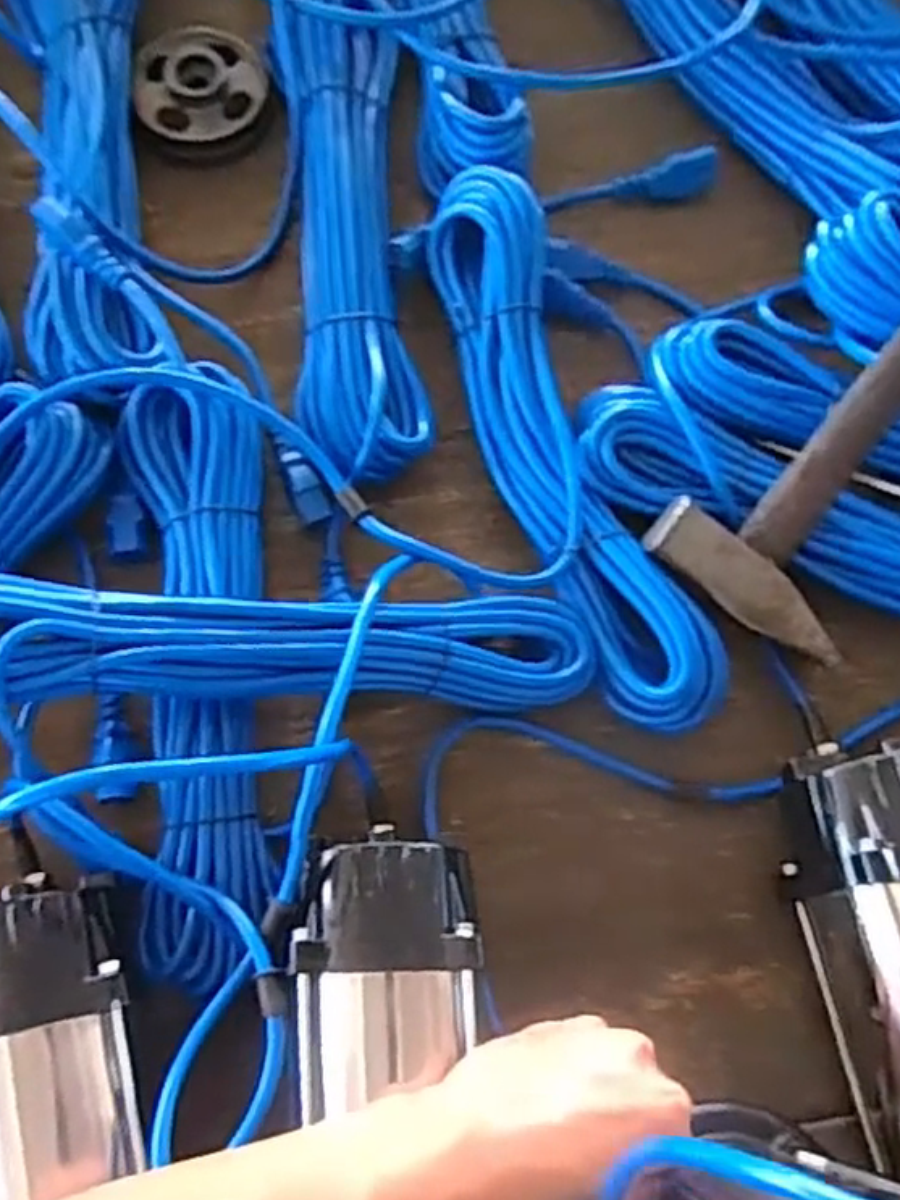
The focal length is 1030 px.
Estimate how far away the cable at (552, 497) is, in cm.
58.2
